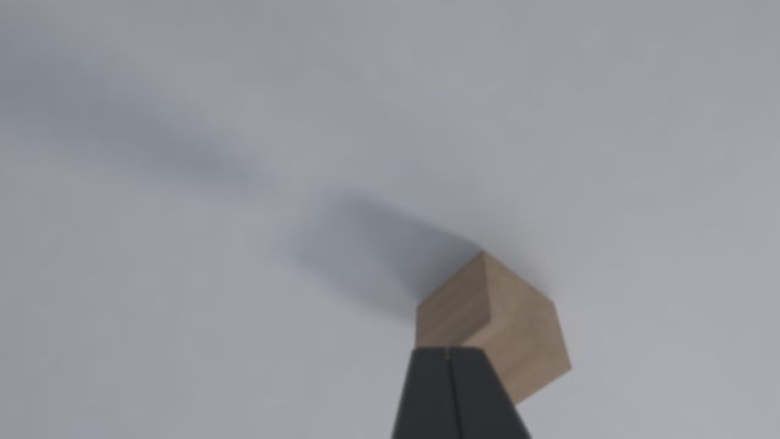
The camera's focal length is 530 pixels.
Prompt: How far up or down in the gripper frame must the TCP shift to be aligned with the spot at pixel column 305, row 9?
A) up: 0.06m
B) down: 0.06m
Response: A

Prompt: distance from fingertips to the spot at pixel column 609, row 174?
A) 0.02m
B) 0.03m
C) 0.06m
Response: C

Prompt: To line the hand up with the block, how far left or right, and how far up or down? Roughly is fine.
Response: right: 0.01m, up: 0.00m

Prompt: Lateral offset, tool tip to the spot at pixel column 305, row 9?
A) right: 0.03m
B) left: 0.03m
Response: B

